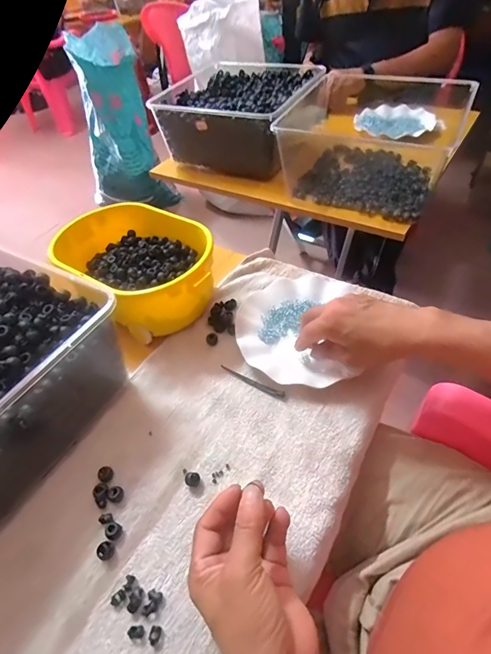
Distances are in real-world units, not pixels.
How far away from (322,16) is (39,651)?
1.551m

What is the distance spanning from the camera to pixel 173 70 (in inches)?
75.19

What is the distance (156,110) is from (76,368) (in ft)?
1.996

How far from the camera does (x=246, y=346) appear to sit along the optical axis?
0.494 m

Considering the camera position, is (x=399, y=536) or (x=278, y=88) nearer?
(x=399, y=536)

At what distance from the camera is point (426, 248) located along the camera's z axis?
1321 mm

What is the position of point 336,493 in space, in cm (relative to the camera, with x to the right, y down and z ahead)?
(9.0, 16.6, 38.4)

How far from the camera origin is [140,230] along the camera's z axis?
61.7 centimetres

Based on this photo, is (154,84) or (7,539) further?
(154,84)

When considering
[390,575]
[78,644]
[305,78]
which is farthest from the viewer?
[305,78]

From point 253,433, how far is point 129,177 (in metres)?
1.453

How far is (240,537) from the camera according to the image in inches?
11.13

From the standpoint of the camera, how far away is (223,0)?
1.285 metres

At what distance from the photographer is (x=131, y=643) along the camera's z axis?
12.43 inches

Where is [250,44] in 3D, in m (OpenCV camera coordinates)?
(0.017, -0.933, 1.273)

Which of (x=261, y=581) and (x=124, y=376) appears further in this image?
(x=124, y=376)

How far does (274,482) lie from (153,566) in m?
0.135

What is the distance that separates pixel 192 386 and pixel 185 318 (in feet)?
0.304

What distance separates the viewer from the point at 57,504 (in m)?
0.395

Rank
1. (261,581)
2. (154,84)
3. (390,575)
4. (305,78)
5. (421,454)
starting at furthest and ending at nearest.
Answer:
(154,84) → (305,78) → (421,454) → (390,575) → (261,581)

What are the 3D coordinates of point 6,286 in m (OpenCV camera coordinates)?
(-0.276, -0.047, 0.447)

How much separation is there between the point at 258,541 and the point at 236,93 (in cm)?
95.5

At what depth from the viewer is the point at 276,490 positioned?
38.9cm
